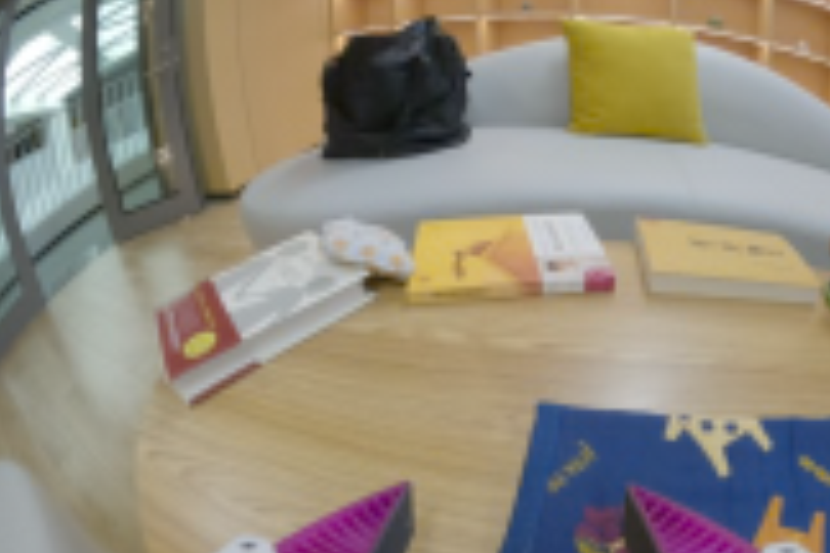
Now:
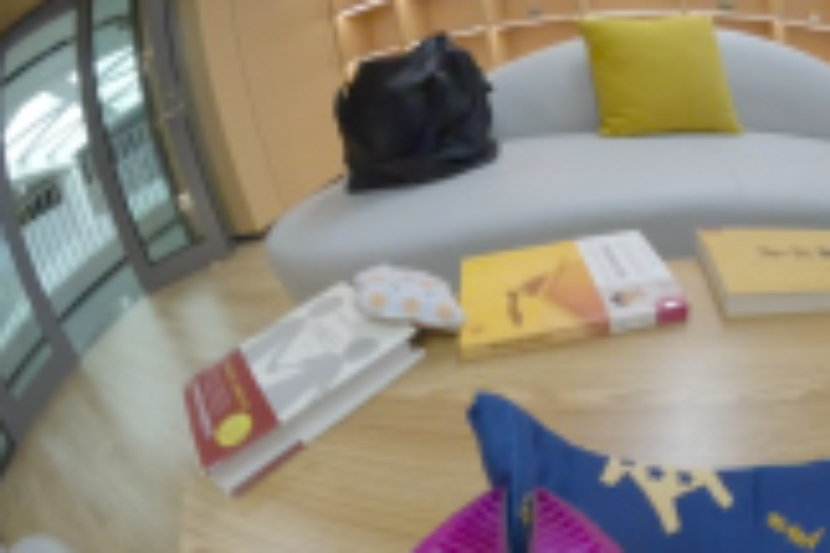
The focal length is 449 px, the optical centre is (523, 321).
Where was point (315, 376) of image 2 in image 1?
[277, 304]
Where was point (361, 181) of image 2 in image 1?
[336, 150]
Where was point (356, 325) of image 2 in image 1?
[318, 264]
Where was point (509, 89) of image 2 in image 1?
[488, 78]
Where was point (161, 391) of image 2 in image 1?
[122, 337]
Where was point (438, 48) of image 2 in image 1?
[426, 31]
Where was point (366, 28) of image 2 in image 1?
[361, 3]
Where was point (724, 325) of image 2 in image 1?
[647, 298]
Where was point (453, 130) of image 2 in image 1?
[429, 110]
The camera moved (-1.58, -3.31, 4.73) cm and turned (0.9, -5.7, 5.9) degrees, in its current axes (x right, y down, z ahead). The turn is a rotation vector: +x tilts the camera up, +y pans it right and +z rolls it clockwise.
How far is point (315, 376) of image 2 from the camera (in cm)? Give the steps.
Same point in image 1: (277, 304)
Lens distortion: too large to triangulate
Estimated depth ~ 33.2 cm
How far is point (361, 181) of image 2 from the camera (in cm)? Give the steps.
Same point in image 1: (336, 150)
Lens distortion: too large to triangulate
Estimated depth ~ 97.9 cm
